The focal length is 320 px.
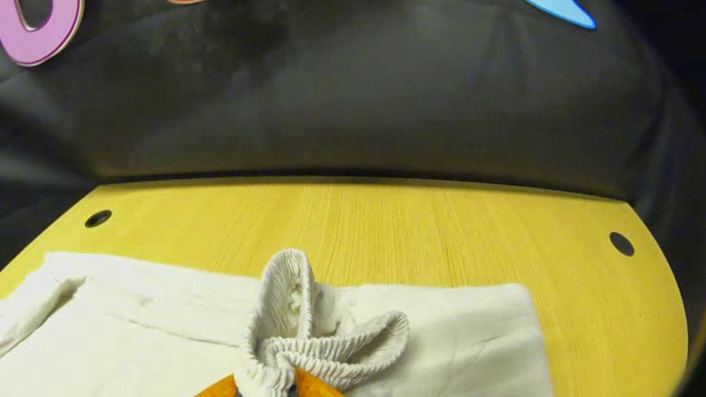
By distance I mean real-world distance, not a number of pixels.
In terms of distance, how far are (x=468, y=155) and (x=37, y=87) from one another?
2.595ft

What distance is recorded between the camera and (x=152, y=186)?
49.0 cm

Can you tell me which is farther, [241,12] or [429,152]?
[429,152]

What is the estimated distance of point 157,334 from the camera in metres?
0.18

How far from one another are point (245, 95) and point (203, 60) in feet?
0.31

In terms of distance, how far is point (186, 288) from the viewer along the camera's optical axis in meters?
0.22

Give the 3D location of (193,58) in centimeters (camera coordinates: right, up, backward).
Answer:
(-21.8, 25.6, -38.5)

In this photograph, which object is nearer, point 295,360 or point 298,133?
point 295,360

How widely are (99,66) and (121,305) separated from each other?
0.47 m

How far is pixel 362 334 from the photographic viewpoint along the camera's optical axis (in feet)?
0.51

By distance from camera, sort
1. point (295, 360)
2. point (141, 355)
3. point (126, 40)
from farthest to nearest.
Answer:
point (126, 40) > point (141, 355) > point (295, 360)

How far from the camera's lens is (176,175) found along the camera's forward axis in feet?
1.67

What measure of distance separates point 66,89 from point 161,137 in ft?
0.77

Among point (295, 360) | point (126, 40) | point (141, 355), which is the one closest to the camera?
point (295, 360)

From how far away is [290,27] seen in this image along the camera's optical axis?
36.8cm

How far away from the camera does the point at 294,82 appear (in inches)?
16.35

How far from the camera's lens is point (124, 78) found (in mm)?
383

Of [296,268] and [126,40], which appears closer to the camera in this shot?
[296,268]

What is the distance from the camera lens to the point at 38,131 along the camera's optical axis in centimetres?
37.5

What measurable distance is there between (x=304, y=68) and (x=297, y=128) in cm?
10.7

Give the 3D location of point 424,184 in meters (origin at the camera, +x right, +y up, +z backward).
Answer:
(0.114, 0.026, -0.480)

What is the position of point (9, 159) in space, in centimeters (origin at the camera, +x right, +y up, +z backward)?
(-74.9, 15.6, -36.8)

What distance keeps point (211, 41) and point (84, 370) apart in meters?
0.48
